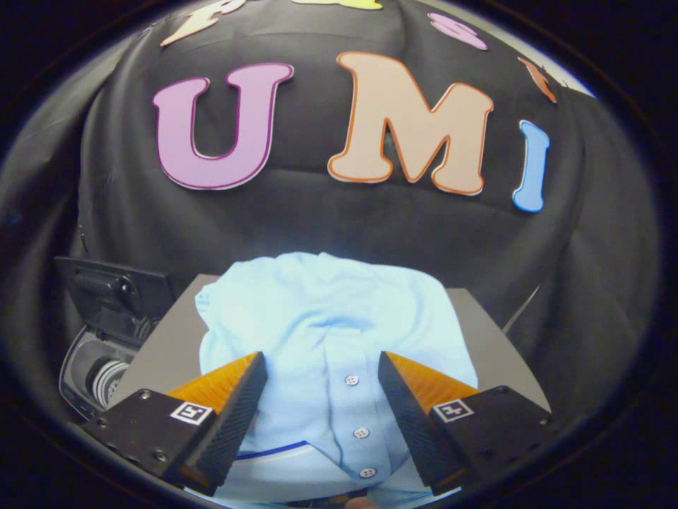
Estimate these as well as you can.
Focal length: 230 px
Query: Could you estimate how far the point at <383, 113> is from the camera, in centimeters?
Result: Approx. 30.5 centimetres.
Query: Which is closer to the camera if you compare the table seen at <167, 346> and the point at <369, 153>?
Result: The table seen at <167, 346>.
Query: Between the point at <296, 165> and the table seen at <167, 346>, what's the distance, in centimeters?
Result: Approx. 35.0 centimetres.
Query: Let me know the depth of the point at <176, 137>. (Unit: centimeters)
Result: Approx. 31.3 centimetres.
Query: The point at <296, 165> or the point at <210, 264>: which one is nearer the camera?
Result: The point at <296, 165>.
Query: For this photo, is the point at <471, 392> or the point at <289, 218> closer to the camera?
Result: The point at <471, 392>.
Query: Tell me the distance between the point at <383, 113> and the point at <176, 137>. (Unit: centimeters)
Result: Approx. 38.8 centimetres.
